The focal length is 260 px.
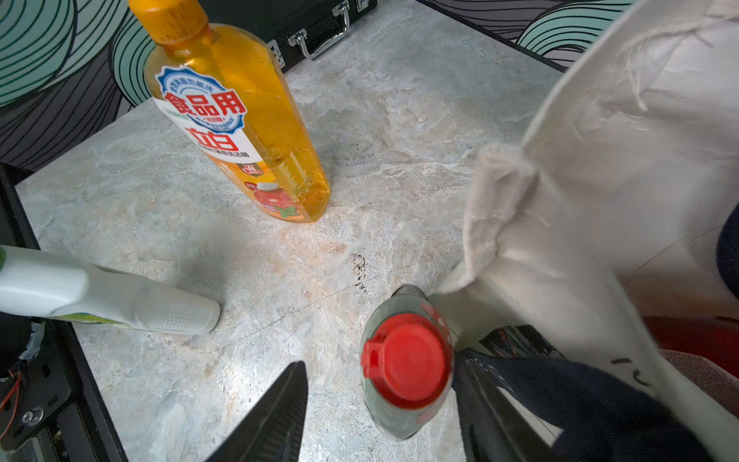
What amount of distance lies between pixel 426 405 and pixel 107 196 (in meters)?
0.511

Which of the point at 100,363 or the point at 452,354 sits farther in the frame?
the point at 100,363

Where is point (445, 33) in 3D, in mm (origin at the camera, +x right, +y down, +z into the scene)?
(125, -329, 469)

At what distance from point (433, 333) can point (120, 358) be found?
37.7cm

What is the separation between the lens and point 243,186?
27.0 centimetres

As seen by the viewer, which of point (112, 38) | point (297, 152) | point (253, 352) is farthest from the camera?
point (112, 38)

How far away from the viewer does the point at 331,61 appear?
1.506 feet

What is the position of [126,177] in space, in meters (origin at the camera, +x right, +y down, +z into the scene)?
(-0.374, -0.071, 0.387)

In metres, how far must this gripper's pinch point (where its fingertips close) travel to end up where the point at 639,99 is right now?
0.172

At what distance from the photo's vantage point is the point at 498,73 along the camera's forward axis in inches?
16.73

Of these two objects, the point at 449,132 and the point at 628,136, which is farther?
the point at 449,132

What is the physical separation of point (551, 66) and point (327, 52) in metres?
0.385

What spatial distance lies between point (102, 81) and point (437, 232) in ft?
1.979

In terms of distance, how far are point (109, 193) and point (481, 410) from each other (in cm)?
52.6

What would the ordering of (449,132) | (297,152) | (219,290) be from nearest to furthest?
(297,152) < (219,290) < (449,132)

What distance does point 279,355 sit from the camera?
280 mm

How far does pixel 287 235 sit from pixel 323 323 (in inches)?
4.55

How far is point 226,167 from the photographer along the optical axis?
0.772 ft

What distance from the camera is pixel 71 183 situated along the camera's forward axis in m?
0.389

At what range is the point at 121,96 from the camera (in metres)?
0.466

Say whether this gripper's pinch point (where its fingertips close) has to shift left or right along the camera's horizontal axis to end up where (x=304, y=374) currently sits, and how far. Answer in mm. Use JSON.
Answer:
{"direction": "left", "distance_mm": 26}

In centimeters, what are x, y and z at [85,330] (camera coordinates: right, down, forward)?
(-33.8, 11.1, 30.1)

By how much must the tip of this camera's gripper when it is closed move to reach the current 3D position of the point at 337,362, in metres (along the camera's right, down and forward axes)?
(-0.041, 0.082, 0.179)

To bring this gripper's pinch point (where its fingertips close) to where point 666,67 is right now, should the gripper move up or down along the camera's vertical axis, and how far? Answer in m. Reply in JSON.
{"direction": "up", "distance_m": 0.118}

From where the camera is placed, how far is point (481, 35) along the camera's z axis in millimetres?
460

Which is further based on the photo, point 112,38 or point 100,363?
point 112,38

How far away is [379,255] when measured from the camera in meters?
0.317
